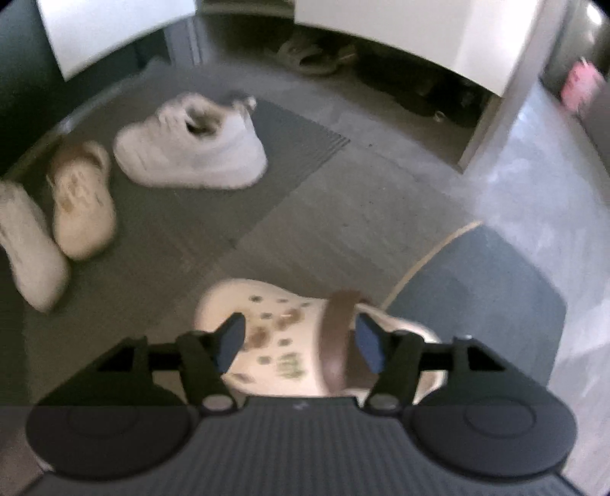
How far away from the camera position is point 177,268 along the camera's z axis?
331mm

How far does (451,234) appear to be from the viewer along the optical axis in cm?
36.9

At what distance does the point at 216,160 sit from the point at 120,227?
181 mm

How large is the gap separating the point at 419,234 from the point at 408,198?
0.214ft

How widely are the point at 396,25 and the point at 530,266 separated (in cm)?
43.7

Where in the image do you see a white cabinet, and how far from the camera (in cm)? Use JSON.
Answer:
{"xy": [419, 34], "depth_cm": 30.7}

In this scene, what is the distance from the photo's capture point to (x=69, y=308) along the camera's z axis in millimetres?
291

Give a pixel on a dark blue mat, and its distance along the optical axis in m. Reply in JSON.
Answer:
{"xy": [476, 298], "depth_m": 0.323}

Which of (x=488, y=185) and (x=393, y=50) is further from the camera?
(x=393, y=50)

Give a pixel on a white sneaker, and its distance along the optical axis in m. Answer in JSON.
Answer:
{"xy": [190, 145], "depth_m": 0.327}

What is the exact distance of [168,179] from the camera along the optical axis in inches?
15.05

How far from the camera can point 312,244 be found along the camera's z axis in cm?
35.4

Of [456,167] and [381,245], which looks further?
[456,167]

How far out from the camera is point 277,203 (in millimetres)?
384

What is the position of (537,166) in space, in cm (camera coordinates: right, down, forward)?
(57.0, -20.6, 49.0)

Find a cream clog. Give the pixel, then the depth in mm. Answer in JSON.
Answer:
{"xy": [289, 336], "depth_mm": 215}

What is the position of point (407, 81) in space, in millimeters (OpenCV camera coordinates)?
(233, -383, 521)

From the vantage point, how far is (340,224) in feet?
1.21

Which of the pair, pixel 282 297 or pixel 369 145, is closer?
pixel 282 297

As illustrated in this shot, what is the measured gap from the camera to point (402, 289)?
0.33m

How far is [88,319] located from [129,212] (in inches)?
6.83

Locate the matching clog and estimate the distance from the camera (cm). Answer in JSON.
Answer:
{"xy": [79, 198], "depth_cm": 30.6}
